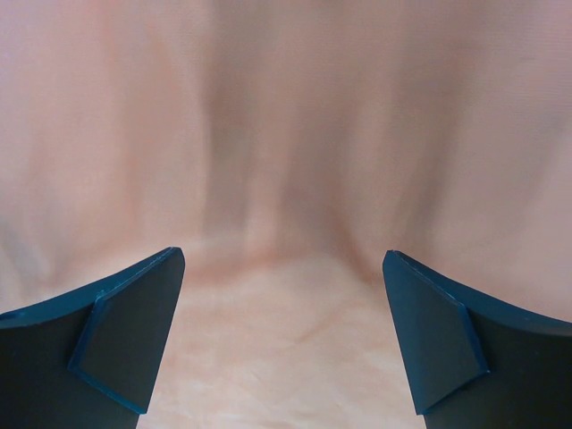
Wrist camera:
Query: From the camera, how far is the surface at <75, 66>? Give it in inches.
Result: approximately 6.6 in
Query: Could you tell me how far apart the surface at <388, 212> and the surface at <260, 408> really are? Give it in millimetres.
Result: approximately 155 mm
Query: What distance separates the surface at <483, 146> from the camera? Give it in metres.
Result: approximately 0.132 m
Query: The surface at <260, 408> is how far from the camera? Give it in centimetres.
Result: approximately 22.0 cm
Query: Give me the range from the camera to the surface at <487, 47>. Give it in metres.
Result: approximately 0.121 m
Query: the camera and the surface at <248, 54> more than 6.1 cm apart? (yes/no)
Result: yes
